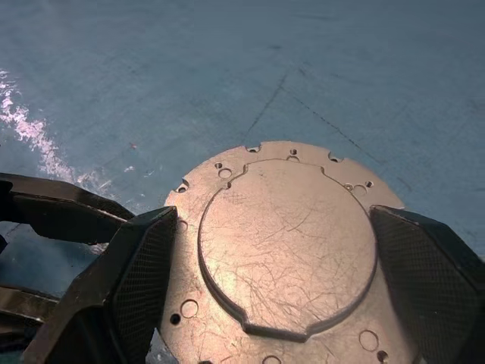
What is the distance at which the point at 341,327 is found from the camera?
80 mm

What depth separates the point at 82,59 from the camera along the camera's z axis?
0.734 feet

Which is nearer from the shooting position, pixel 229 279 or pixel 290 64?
pixel 229 279

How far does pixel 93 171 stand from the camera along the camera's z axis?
6.31 inches

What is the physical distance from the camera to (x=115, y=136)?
0.576 ft

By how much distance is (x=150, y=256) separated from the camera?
78 millimetres

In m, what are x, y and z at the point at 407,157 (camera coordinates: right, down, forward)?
(0.098, -0.015, 0.174)

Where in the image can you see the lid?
(288, 243)

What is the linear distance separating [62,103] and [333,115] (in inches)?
7.07

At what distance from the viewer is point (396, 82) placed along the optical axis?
21.4 centimetres

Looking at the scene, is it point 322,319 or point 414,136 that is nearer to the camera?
point 322,319

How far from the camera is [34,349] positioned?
52 millimetres

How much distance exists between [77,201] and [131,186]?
5.1 cm

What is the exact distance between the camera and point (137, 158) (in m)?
0.165

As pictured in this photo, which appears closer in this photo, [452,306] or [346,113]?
[452,306]

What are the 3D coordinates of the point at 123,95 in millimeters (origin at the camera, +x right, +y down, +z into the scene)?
(-78, -59, 197)

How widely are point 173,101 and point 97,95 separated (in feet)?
0.172

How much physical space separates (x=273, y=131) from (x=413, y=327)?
0.457 ft
